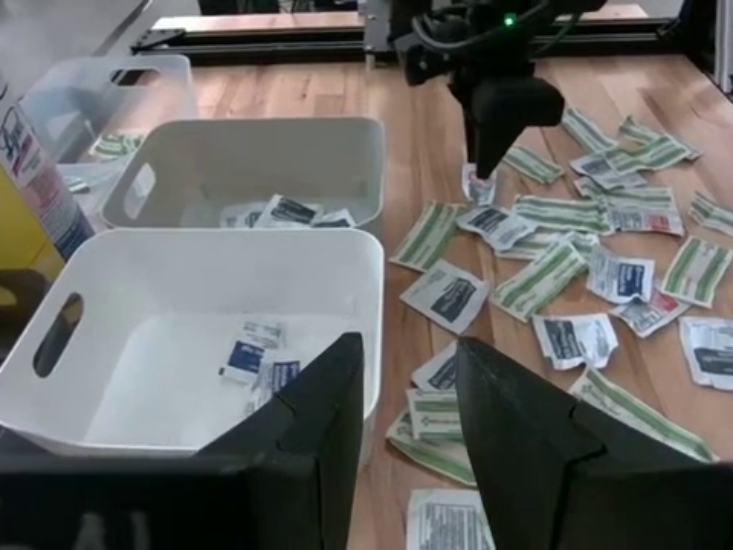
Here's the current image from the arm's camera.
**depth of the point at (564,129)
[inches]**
approx. 21.0 in

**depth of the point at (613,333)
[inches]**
approx. 13.4 in

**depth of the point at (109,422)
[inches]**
approx. 12.3 in

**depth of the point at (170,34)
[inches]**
approx. 28.2 in

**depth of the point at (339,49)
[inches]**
approx. 26.1 in

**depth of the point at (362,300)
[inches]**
approx. 13.6 in

